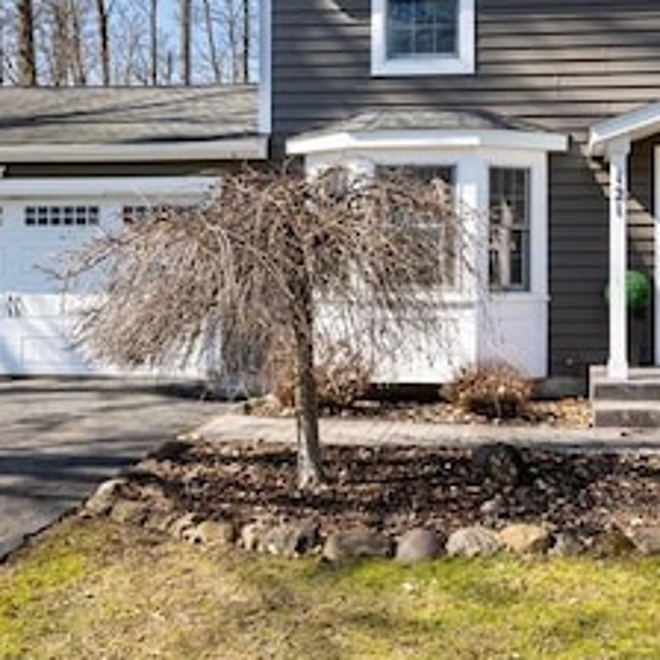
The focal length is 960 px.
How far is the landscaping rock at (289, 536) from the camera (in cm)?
502.3
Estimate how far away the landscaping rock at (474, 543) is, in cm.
499.6
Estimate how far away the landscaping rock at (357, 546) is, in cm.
494.5
